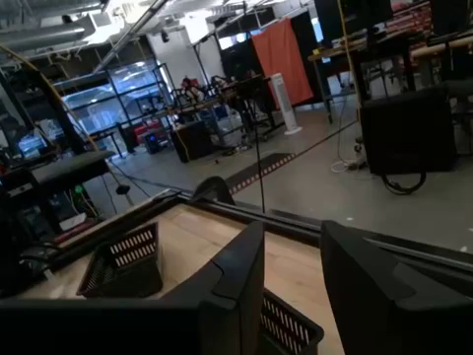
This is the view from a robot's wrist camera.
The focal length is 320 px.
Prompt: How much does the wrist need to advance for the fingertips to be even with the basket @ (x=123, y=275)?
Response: 26.4 centimetres

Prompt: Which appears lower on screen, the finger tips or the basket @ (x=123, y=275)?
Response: the basket @ (x=123, y=275)

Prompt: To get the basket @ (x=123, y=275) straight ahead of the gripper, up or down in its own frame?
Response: down

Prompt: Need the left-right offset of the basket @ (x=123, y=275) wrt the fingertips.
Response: 20.3 centimetres to the left

